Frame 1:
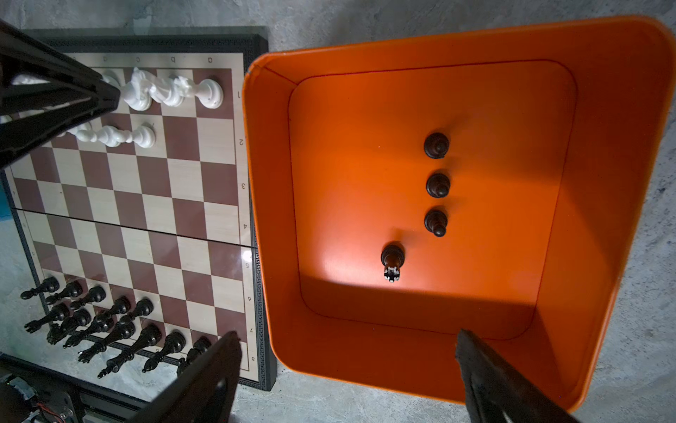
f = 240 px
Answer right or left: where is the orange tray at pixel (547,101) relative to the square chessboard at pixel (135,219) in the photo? Right.
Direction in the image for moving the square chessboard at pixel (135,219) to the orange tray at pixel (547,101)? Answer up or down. Up.
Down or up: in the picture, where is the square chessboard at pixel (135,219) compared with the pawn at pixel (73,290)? Up.
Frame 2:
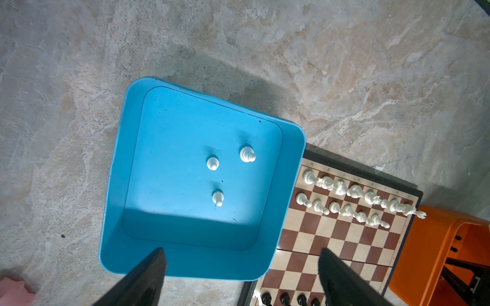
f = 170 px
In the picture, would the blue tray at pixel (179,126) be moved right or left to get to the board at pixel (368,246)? Right.
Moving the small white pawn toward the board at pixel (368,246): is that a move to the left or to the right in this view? Right.
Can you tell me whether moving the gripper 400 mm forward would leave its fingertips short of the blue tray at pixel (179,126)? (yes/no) No.
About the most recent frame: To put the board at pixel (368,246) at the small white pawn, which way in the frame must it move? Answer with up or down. Up.
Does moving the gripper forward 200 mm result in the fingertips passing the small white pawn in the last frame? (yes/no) Yes.
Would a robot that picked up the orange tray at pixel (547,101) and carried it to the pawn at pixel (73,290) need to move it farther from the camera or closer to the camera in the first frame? Farther.
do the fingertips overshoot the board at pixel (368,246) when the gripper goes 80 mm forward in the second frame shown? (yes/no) No.
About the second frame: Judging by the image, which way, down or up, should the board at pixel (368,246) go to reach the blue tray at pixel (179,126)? Up.
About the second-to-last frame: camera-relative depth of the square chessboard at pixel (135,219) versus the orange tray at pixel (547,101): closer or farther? Farther.
